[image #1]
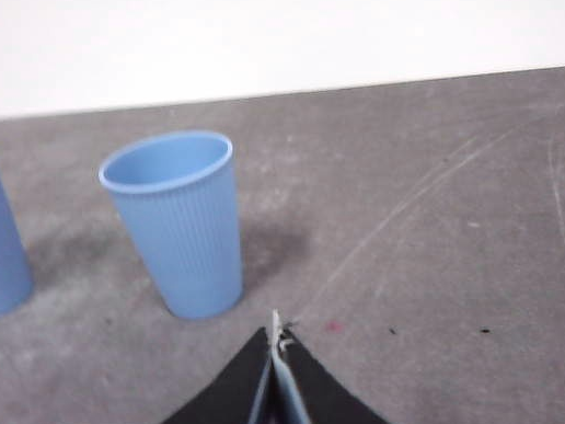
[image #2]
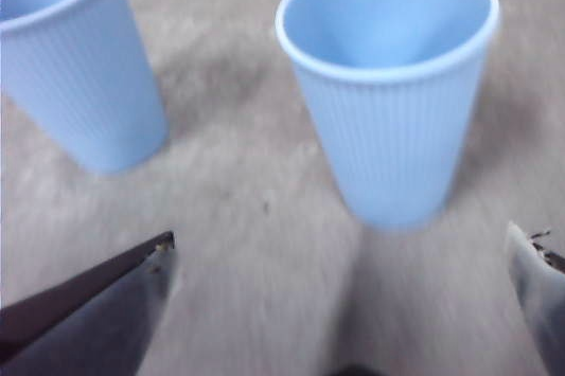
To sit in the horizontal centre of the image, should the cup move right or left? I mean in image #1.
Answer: right
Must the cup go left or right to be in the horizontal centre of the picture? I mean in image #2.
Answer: left
